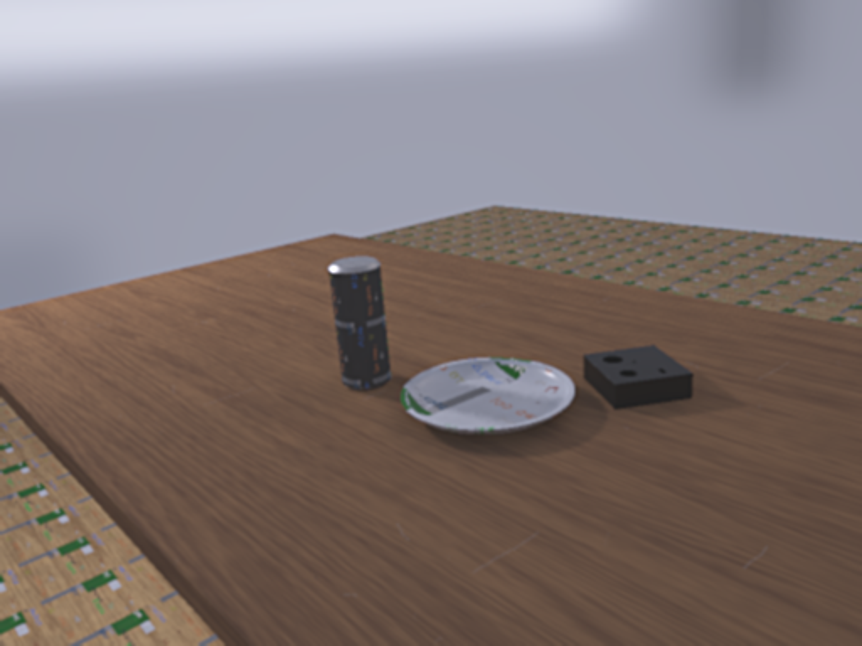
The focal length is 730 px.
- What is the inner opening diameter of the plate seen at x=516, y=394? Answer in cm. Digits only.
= 16
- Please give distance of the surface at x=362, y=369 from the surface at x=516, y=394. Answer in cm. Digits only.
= 16
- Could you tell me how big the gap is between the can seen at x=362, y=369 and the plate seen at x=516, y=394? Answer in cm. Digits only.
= 4
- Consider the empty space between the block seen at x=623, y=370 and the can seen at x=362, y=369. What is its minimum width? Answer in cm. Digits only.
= 20
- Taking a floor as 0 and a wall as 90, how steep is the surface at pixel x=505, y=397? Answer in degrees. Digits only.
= 0
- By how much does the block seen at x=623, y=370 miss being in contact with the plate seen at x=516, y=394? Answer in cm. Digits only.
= 3
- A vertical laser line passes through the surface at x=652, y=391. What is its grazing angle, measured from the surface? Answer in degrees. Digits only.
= 0
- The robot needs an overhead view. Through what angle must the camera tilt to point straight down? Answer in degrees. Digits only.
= 71
